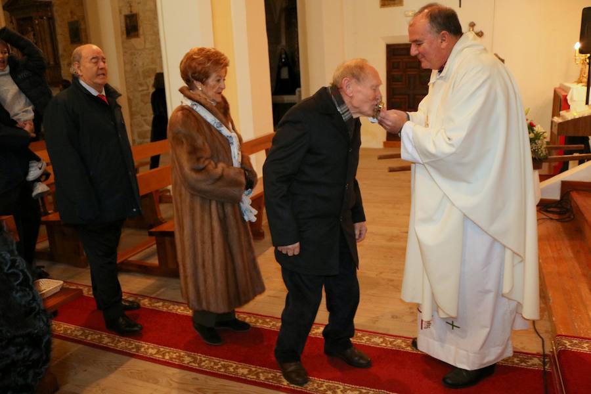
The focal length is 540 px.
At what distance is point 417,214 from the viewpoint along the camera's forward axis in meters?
2.58

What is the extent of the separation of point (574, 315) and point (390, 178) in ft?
14.4

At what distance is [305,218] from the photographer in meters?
2.49

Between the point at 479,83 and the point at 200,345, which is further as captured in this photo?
the point at 200,345

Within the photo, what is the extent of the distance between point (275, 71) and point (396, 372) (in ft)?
31.8

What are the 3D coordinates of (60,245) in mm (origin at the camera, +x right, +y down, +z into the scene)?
(-2044, 425, 4684)

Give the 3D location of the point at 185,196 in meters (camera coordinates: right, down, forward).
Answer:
(-0.60, 0.00, 2.96)

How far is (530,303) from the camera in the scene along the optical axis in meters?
2.47

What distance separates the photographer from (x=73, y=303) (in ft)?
12.8

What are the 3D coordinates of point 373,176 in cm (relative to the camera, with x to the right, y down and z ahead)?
(109, -28, 753)

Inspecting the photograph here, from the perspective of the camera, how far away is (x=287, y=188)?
2416 millimetres

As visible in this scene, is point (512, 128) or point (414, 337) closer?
point (512, 128)

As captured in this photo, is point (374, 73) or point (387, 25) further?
point (387, 25)

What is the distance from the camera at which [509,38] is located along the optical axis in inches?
337

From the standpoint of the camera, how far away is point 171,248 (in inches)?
167

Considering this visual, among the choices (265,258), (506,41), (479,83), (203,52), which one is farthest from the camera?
(506,41)

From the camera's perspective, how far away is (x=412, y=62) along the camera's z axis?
9.38 m

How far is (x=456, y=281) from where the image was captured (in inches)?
97.3

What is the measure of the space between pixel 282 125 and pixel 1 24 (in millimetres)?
6586

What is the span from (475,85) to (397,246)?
2599 millimetres

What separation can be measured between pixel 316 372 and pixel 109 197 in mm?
1544

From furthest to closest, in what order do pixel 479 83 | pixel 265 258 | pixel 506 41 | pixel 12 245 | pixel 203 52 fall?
pixel 506 41 → pixel 265 258 → pixel 203 52 → pixel 479 83 → pixel 12 245

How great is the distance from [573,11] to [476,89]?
7162 mm
